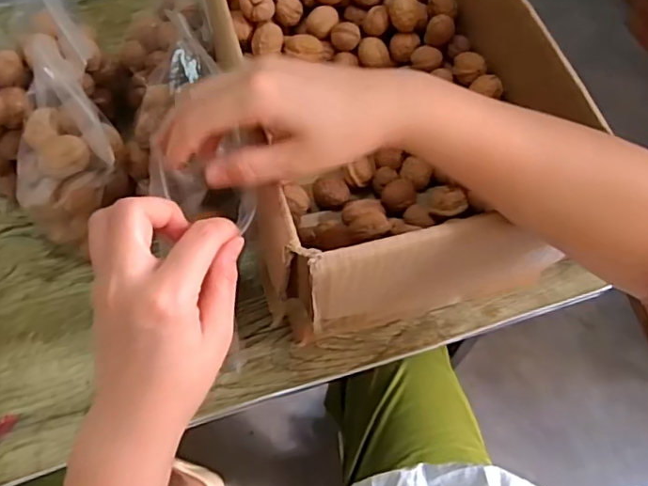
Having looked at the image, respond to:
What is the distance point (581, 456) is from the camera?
1064 mm

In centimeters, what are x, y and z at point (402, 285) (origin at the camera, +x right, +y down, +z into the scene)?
(5.7, 2.8, 39.7)

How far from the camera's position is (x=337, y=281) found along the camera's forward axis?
1.156 ft

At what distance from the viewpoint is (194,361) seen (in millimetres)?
314

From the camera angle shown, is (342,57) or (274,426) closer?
(342,57)

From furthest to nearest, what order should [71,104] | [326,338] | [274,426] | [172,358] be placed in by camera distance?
1. [274,426]
2. [326,338]
3. [71,104]
4. [172,358]

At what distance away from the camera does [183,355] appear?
1.007 feet

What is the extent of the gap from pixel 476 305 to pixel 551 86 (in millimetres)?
209

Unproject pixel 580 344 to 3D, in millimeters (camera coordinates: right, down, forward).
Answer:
(567, 215, 1226)

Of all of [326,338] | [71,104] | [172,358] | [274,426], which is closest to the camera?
[172,358]

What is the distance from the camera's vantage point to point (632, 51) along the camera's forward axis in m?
1.677

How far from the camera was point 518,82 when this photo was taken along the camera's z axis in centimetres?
48.4

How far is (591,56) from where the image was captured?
1.800 meters

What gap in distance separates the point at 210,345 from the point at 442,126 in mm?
180

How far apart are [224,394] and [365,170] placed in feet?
0.791

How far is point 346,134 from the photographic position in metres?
0.314

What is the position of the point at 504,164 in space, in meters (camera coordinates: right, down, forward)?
(0.105, -0.047, 0.313)

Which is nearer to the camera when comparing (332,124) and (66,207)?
(332,124)

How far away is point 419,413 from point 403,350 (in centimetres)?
20.0

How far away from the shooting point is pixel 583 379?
3.808 ft

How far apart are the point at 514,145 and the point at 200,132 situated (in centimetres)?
17.9

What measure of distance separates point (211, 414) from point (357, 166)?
0.257 metres

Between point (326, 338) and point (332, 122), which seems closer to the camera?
point (332, 122)
